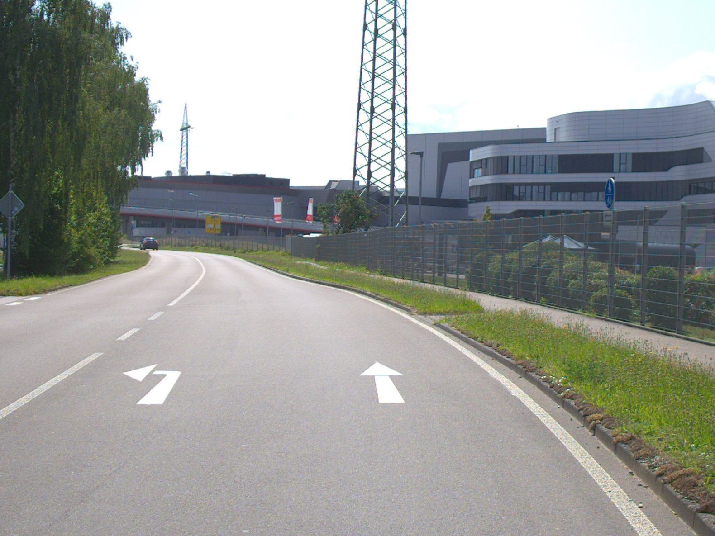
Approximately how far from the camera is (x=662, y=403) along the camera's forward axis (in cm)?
1289

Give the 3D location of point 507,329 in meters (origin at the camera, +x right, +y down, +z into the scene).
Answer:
(2.19, 0.89, 22.65)

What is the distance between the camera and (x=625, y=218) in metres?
30.2

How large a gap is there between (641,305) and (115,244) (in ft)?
151

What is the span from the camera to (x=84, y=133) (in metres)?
57.2

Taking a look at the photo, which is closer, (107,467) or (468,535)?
(468,535)

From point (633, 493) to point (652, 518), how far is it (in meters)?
0.85

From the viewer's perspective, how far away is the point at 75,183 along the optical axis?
202ft

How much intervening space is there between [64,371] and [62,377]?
2.61 ft

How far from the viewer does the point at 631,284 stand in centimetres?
2913

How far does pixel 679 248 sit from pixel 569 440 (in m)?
14.5

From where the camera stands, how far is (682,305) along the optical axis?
25254mm

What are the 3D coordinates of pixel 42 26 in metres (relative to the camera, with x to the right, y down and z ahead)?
(-11.26, -8.59, 55.58)

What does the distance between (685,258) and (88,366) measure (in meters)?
10.9

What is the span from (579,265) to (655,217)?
6814 mm

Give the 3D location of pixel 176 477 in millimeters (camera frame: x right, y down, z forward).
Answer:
(-1147, 1326, 9875)

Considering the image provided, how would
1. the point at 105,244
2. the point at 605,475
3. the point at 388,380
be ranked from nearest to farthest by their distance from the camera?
the point at 605,475, the point at 388,380, the point at 105,244

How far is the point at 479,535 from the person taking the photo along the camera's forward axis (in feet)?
26.3

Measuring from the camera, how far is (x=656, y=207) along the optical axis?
1078 inches

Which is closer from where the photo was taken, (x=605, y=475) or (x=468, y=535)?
(x=468, y=535)

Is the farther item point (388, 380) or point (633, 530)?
point (388, 380)

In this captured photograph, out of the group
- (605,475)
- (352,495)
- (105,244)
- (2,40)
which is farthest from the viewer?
(105,244)

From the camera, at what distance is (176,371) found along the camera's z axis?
1807cm
